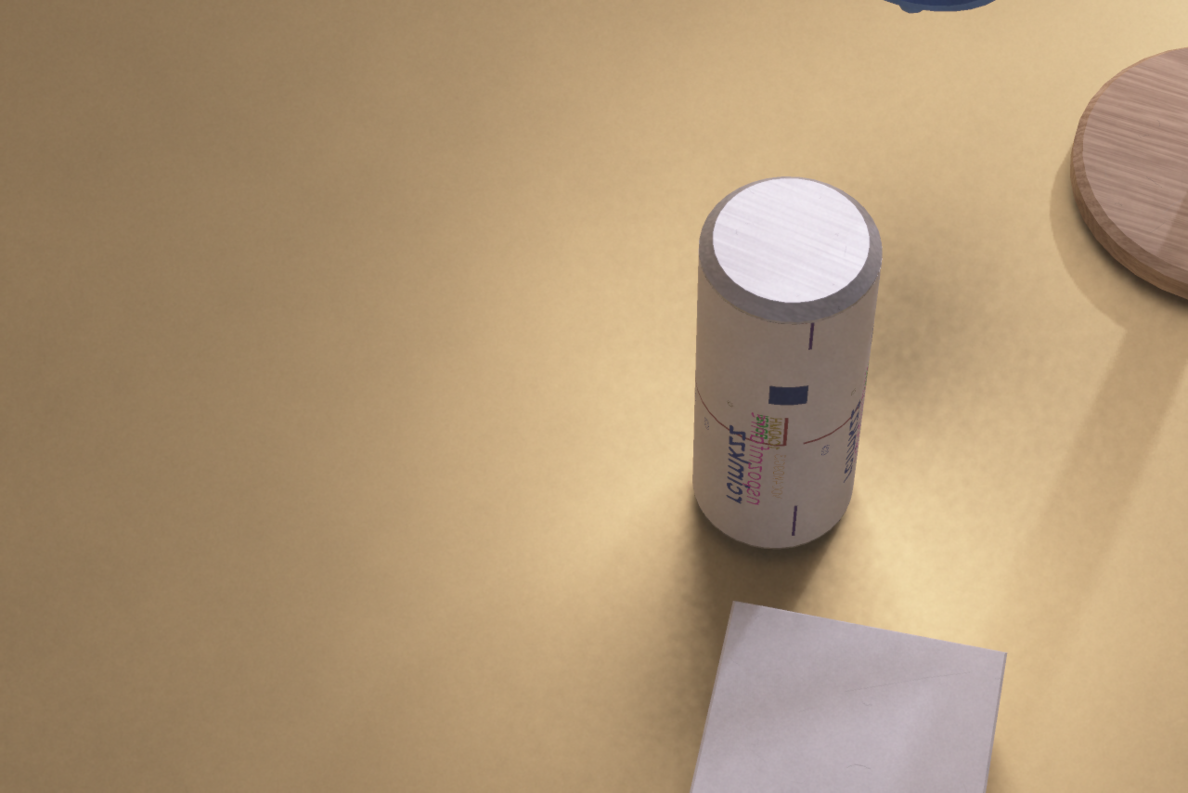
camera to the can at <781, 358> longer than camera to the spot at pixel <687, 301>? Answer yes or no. no
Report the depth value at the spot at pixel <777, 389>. About 29.3 in from the camera.
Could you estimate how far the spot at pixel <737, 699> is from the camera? Around 29.2 in.
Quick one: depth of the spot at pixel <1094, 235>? I'd say 35.0 in.
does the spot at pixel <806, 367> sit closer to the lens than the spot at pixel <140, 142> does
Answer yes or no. yes
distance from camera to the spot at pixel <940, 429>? Maybe 33.4 in.
